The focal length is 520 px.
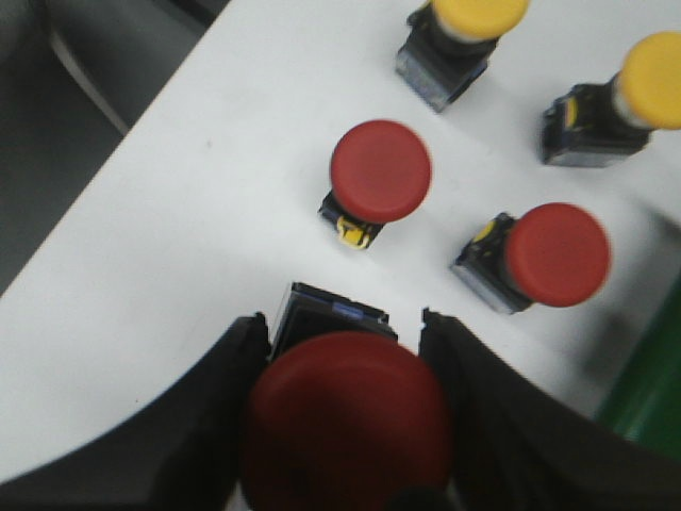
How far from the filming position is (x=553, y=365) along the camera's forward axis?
0.851 ft

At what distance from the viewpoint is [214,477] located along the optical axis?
0.086 metres

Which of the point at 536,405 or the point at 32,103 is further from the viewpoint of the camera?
the point at 32,103

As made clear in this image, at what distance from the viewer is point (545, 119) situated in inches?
10.69

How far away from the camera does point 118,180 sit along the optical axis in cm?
25.7

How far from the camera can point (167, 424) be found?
77 millimetres

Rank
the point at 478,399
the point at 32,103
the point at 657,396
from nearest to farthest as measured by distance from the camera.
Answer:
the point at 478,399 → the point at 657,396 → the point at 32,103

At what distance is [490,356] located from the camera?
0.101 meters

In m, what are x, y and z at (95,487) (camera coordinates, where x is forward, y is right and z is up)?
(0.062, -0.029, -0.030)

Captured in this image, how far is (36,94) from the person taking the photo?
101.9cm

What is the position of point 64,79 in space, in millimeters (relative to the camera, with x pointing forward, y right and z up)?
(1027, -541, 298)

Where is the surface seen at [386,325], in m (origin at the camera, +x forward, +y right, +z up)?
(0.147, 0.013, -0.026)

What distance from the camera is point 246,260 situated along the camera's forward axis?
10.12 inches

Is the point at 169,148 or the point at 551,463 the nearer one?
the point at 551,463

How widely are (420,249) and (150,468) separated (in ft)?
0.685

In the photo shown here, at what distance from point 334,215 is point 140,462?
0.169 metres

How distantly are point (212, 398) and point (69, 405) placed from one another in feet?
0.647

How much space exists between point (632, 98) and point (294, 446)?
182mm

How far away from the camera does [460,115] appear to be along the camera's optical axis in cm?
27.3

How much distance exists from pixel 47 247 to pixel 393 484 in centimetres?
22.1

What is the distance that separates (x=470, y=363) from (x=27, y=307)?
22.8 cm

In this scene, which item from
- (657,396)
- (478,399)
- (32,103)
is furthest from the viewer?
(32,103)

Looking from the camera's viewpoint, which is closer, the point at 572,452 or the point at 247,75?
the point at 572,452
